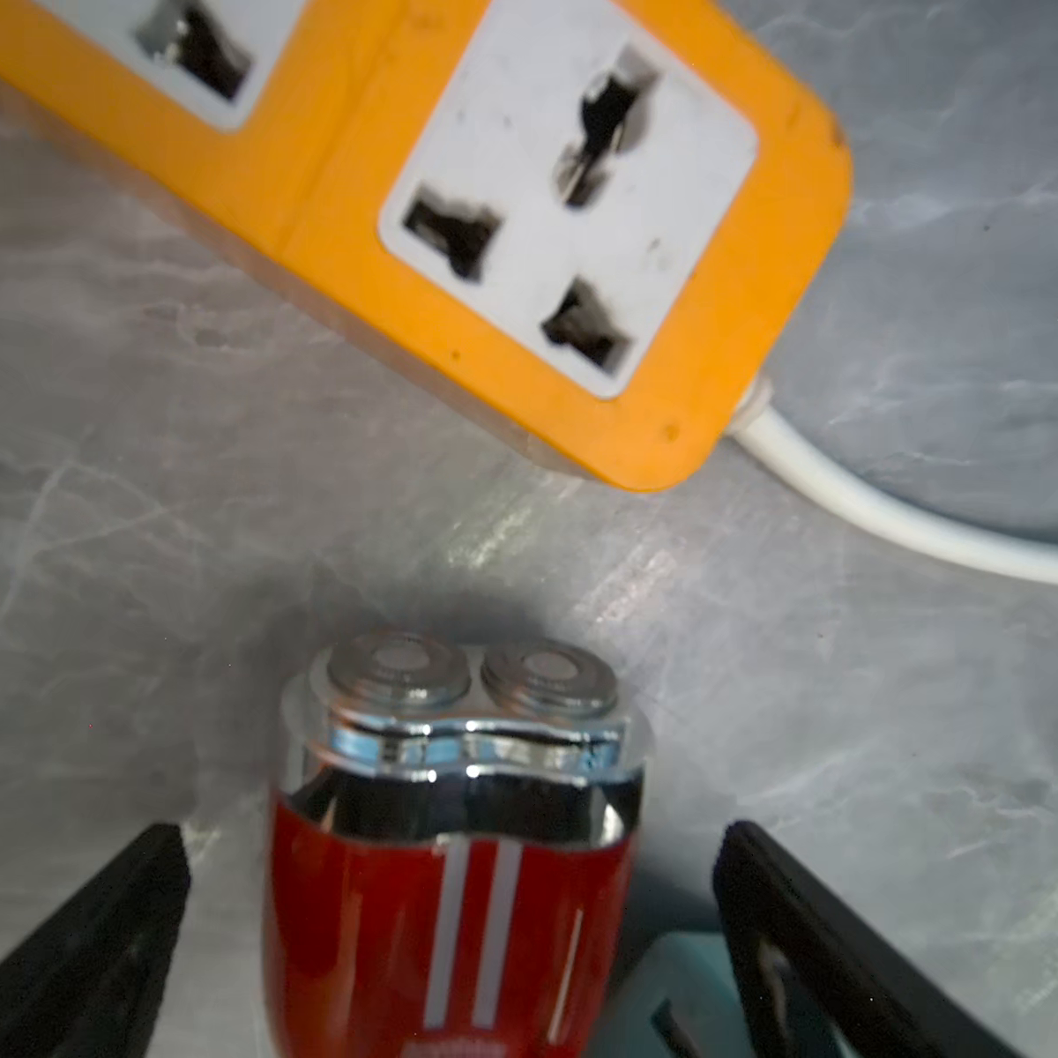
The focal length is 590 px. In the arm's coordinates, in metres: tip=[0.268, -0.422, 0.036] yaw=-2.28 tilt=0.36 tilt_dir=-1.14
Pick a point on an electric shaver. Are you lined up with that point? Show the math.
Electric shaver: at (452, 869)
Spot straight below the gripper: (457, 855)
Offset right in the picture ≈ -0.003 m
Offset up in the picture ≈ 0.009 m (as if seen from straight overhead; perspective puts the point's pixel below the landing spot)
Picture right, in the arm's axes = (cos(yaw), sin(yaw)) = (cos(-2.28), sin(-2.28)) = (-0.651, -0.759)
Picture up, in the arm's axes = (-sin(yaw), cos(yaw)) = (0.759, -0.651)
Move = offset right * picture right + offset up * picture up = -0.003 * (-0.651, -0.759) + 0.009 * (0.759, -0.651) = (0.009, -0.004) m
Goal = tip + move = (0.268, -0.422) + (0.009, -0.004) = (0.277, -0.426) m
Distance to move = sqrt(0.009^2 + (-0.004)^2) = 0.010 m
Lined up (within 0.02 m)? 0.010 < 0.02, so yes
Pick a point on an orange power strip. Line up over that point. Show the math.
Orange power strip: at (343, 184)
Spot straight below the gripper: (457, 855)
Offset right in the picture ≈ -0.015 m
Offset up in the picture ≈ 0.088 m
Picture right, in the arm's axes = (cos(yaw), sin(yaw)) = (cos(-2.28), sin(-2.28)) = (-0.651, -0.759)
Picture up, in the arm's axes = (-sin(yaw), cos(yaw)) = (0.759, -0.651)
Move = offset right * picture right + offset up * picture up = -0.015 * (-0.651, -0.759) + 0.088 * (0.759, -0.651) = (0.077, -0.046) m
Goal = tip + move = (0.268, -0.422) + (0.077, -0.046) = (0.345, -0.468) m
Distance to move = sqrt(0.077^2 + (-0.046)^2) = 0.090 m
Lined up already (within 0.02 m)? 0.090 >= 0.02, so no
